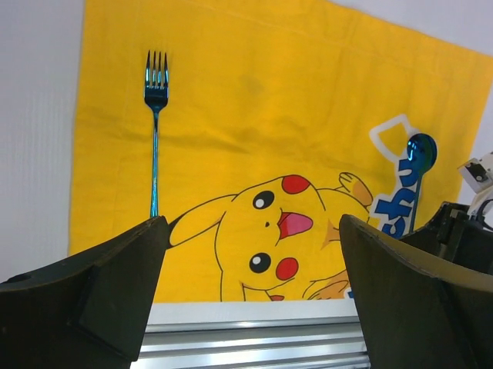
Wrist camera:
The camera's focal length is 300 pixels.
Put a dot at the midpoint of the blue spoon @ (421, 146) and the blue fork @ (156, 91): is the blue fork @ (156, 91) to the dot's left or right? Format: JSON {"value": "left"}
If the blue spoon @ (421, 146) drifted to the right in the image, would it gain clearance from the blue fork @ (156, 91)? Format: JSON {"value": "yes"}
